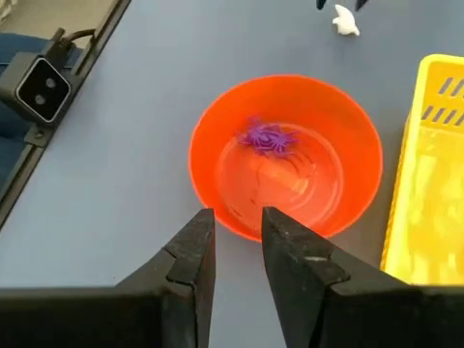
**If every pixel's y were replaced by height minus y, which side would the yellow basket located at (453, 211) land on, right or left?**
right

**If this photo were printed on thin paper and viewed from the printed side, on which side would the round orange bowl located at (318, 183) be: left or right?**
right

